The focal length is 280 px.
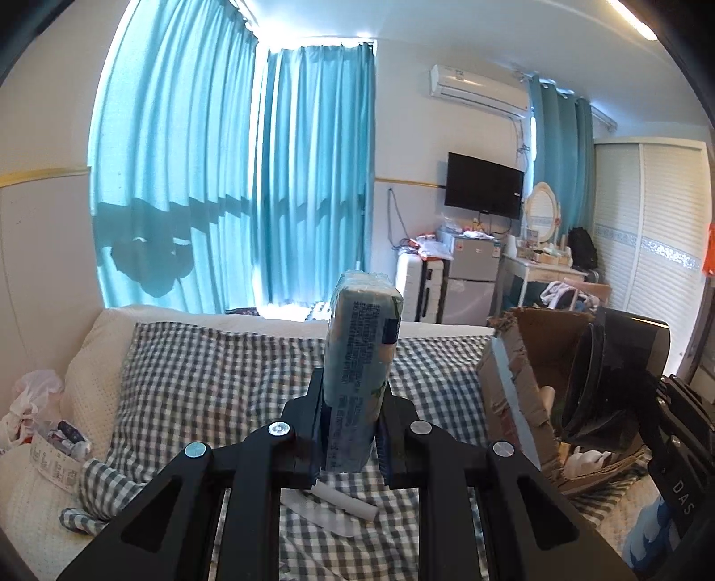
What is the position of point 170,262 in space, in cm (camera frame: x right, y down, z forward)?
(-71.2, -18.2, 94.8)

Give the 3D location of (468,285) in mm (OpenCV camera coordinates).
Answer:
(878, -156, 1848)

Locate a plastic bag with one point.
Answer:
(31, 402)

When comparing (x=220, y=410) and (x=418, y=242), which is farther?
(x=418, y=242)

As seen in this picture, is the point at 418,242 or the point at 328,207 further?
the point at 328,207

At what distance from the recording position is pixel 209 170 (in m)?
1.21

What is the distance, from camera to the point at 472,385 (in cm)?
43.4

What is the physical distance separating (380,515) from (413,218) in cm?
208.8

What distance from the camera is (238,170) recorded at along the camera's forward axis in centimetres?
169.3

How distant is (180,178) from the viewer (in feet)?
3.16

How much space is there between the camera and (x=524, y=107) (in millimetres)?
1497

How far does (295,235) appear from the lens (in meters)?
2.21

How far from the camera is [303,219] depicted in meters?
2.16

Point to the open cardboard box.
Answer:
[527, 349]

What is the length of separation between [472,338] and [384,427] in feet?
1.91

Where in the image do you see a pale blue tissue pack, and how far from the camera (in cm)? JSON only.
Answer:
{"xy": [362, 349], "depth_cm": 7.7}

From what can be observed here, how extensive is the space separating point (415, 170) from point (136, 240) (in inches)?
75.53

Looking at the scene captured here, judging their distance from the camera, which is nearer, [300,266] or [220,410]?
[220,410]

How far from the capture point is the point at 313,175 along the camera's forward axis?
201.9 cm

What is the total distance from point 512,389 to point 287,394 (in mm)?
348

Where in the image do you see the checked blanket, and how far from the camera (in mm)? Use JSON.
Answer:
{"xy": [215, 385], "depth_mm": 416}

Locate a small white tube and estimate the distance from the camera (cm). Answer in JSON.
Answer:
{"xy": [344, 501], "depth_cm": 29.0}
